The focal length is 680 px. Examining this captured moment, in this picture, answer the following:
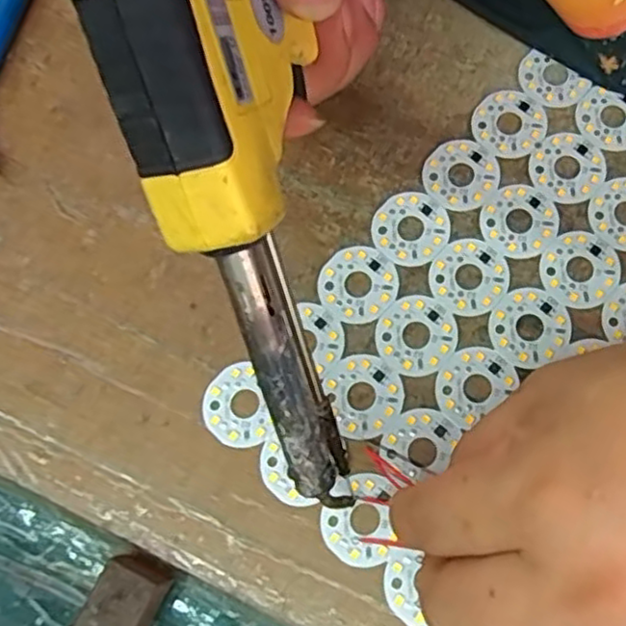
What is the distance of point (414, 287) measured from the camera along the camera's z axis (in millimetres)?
262

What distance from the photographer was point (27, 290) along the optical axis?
0.29 metres

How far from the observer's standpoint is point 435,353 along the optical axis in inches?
9.96

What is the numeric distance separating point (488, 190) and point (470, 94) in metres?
0.04

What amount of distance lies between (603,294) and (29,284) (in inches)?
8.92

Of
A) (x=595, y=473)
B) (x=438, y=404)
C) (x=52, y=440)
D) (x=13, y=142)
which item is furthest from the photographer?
(x=13, y=142)

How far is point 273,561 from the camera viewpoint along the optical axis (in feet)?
0.82

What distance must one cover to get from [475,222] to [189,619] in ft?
0.58

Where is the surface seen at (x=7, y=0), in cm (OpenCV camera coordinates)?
(-13.1, -13.9, 32.4)

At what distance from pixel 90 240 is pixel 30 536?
113 mm

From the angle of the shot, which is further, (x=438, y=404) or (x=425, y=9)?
(x=425, y=9)

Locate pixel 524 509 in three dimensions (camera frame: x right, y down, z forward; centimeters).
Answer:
(5.1, 4.7, 15.7)

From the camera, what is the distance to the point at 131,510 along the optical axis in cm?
26.5

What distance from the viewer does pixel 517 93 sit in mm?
269

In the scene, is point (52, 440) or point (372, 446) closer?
point (372, 446)

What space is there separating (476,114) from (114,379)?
178 millimetres

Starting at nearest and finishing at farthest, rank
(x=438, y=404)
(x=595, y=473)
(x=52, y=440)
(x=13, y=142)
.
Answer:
(x=595, y=473) < (x=438, y=404) < (x=52, y=440) < (x=13, y=142)

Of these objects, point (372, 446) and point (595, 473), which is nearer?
point (595, 473)

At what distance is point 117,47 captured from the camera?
0.539 feet

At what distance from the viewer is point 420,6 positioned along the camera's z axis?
0.951ft

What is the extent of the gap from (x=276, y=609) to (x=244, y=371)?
0.277 feet

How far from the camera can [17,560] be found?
275 millimetres

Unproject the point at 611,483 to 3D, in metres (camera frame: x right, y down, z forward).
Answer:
(0.070, 0.040, 0.150)
